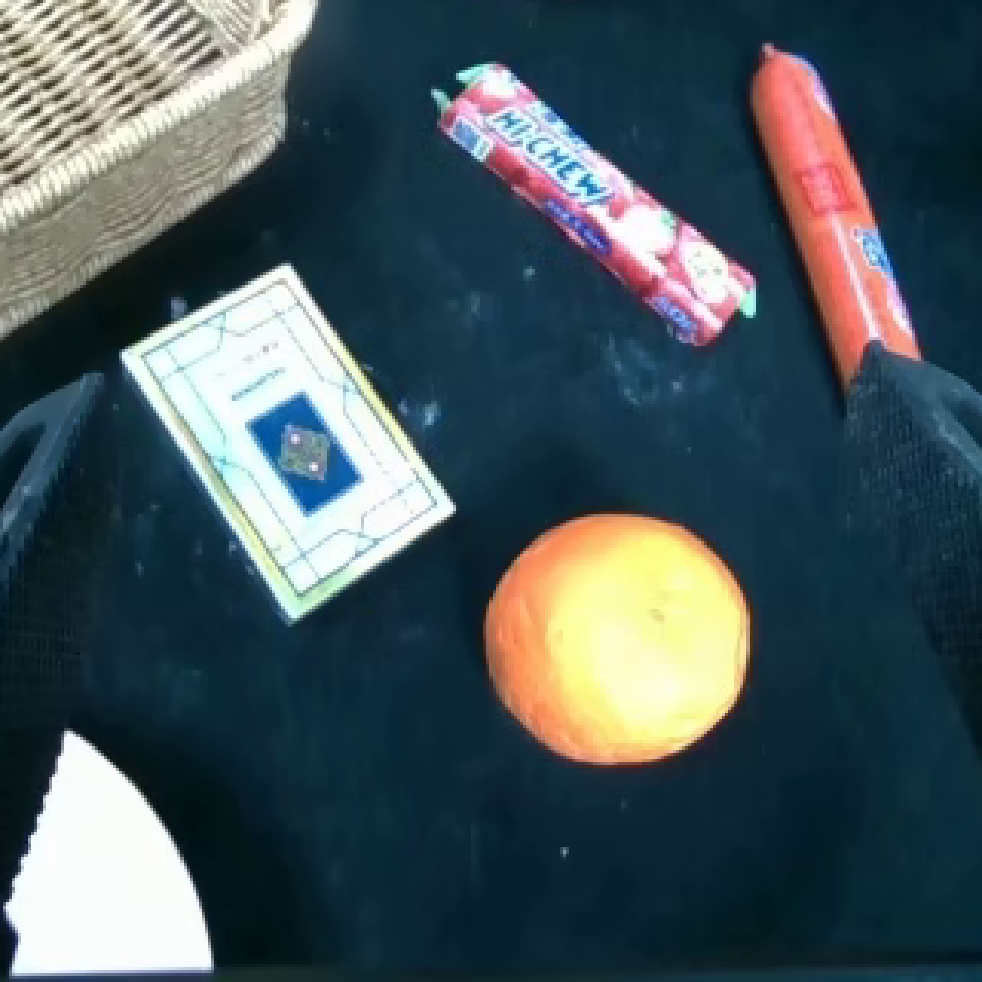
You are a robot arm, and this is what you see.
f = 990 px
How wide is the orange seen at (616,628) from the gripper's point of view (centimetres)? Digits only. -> 7.0
